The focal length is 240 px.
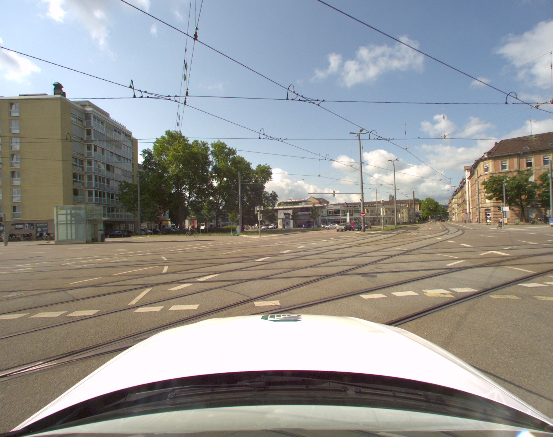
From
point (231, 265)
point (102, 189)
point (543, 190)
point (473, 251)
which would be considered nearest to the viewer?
point (231, 265)

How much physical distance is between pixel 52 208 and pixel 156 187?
51.9 ft

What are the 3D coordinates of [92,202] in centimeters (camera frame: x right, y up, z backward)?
(-3325, 290, -4454)

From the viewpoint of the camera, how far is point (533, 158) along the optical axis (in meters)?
53.2

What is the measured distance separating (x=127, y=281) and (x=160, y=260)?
205 inches

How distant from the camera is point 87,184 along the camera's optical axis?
145 ft

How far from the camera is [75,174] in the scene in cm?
4180

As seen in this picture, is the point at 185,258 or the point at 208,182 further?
the point at 208,182

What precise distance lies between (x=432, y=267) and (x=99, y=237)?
34.5 meters

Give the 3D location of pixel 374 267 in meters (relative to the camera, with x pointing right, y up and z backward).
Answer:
(3.20, -1.60, -7.97)

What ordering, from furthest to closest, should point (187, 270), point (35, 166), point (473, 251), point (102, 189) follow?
point (102, 189)
point (35, 166)
point (473, 251)
point (187, 270)

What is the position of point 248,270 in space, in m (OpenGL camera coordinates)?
(-0.94, -1.72, -8.21)

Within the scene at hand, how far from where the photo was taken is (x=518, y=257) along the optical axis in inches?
346

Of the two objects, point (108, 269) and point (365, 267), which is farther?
point (108, 269)

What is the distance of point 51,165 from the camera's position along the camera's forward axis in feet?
131

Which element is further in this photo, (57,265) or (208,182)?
(208,182)

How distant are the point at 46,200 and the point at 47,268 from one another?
131ft

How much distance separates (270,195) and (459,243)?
167 ft

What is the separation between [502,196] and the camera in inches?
1981

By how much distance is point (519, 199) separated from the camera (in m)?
48.4

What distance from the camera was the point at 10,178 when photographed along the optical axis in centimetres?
4011

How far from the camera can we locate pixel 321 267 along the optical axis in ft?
27.0

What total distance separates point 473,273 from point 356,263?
3.35 meters
